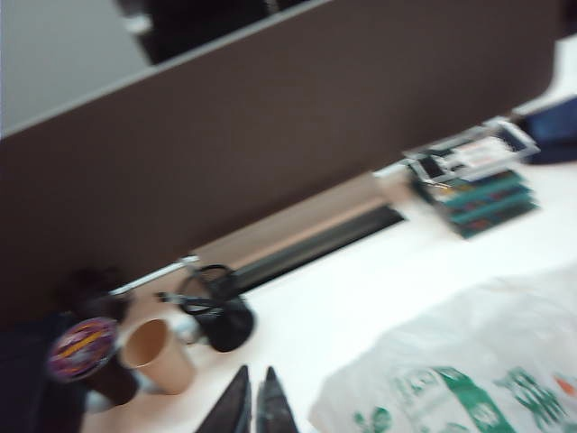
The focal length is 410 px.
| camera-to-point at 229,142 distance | 66.9 centimeters |
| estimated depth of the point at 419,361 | 36.3 centimeters |
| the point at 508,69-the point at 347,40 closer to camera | the point at 347,40 |
